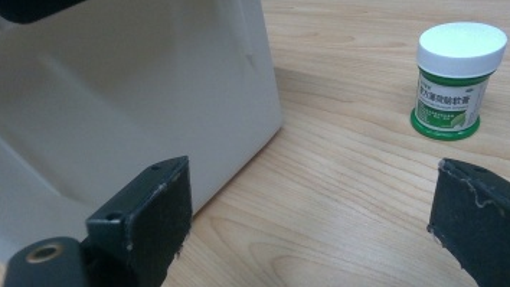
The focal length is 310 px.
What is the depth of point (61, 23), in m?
0.096
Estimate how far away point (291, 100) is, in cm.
24.7
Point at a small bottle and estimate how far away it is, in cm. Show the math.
Pixel: (461, 46)
Opposite edges: (446, 139), (466, 22)
Apparent size = √((466 - 446)² + (139 - 22)²) = 119 px
Real size ≈ 6.4 cm
Depth = focal length · real size / apparent size = 310 · 6.4 / 119 = 16.7 cm
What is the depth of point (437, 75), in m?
0.164
